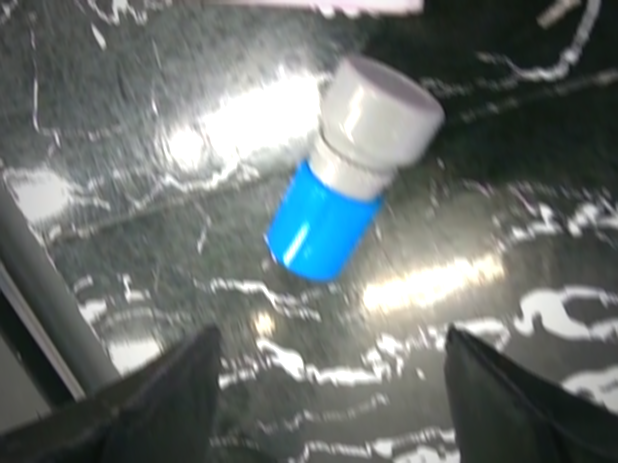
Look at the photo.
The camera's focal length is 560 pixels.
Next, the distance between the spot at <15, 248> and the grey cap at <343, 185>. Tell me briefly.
Just about 0.148 m.

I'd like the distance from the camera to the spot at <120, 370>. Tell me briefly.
I'd estimate 0.245 m.

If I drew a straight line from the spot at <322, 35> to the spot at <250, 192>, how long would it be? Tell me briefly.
About 0.058 m, straight-line.

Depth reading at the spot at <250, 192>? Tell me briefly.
Depth: 0.199 m.

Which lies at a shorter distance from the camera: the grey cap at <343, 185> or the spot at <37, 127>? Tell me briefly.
It's the grey cap at <343, 185>.

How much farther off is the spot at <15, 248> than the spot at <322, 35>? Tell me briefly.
Depth difference is 0.059 m.

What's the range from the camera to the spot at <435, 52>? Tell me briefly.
Looks like 0.169 m.

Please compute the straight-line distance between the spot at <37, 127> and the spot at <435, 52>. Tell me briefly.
Around 0.140 m.

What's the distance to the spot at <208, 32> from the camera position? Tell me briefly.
It's about 0.180 m away.

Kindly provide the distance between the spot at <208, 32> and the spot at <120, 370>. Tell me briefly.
Best guess: 0.148 m.

